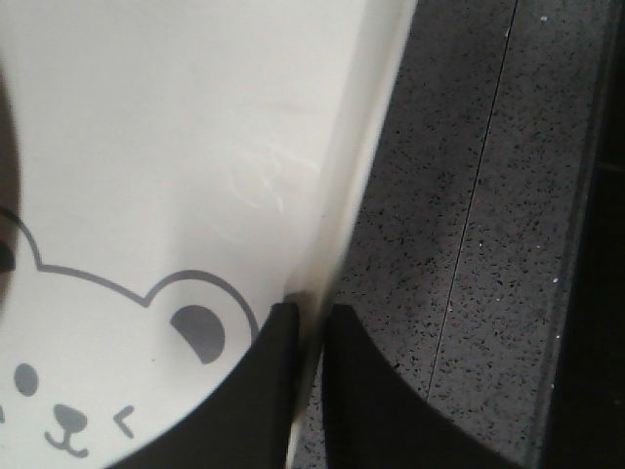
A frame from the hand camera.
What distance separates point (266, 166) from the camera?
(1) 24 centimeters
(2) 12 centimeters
(2)
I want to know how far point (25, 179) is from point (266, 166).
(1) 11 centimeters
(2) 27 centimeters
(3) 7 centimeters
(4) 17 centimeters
(3)
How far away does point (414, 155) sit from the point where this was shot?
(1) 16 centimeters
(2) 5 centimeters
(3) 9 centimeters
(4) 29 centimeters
(4)
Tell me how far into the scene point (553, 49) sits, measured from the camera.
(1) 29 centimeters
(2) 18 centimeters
(1)
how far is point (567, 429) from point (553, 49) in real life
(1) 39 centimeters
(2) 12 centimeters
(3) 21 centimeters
(3)
